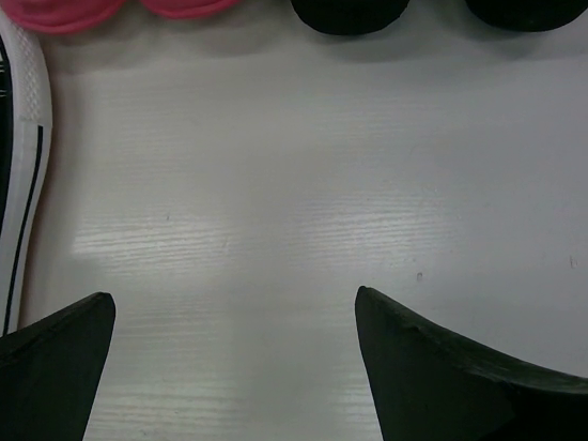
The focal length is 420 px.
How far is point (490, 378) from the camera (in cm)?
7.0
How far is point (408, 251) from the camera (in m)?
0.27
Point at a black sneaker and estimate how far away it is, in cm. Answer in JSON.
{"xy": [333, 9], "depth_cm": 22.5}
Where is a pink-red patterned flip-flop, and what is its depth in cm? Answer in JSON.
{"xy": [47, 9], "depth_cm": 23.8}
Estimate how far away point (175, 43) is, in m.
0.29
